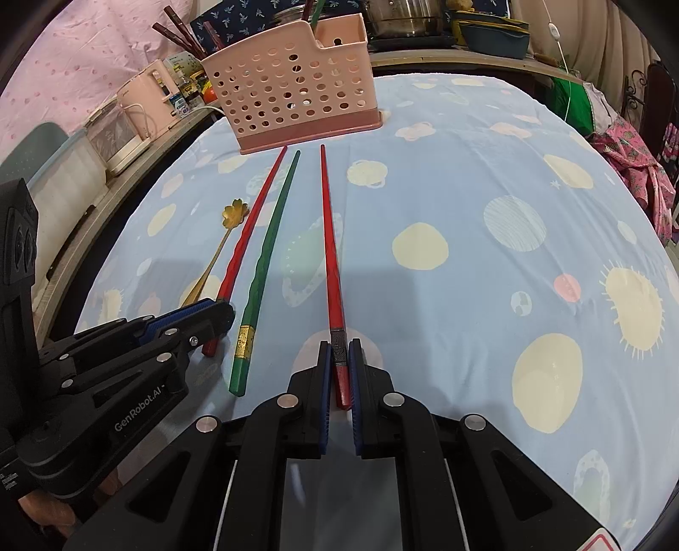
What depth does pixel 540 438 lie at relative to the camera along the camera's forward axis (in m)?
0.076

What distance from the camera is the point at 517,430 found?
3.24 inches

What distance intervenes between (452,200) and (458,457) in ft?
0.518

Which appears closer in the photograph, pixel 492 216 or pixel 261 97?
pixel 492 216

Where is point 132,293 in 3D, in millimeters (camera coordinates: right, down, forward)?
(-209, 8, 203)

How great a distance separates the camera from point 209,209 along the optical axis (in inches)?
9.42

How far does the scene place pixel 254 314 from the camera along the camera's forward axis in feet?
0.490

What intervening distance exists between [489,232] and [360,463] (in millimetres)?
146

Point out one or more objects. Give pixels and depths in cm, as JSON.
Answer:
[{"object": "bench", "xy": [487, 178], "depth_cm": 16.7}]

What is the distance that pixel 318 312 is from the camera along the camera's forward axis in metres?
0.143

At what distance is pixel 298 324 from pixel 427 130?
0.227 meters

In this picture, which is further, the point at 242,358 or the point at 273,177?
the point at 273,177

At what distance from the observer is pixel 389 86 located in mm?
348

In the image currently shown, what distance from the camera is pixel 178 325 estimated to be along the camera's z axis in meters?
0.118

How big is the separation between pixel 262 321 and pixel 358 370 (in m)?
0.076

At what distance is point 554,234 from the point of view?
0.128 metres

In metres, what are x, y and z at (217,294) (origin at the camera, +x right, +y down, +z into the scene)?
(-0.086, 0.007, 0.170)

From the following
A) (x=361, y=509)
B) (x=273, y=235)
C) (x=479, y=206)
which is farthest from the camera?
(x=273, y=235)
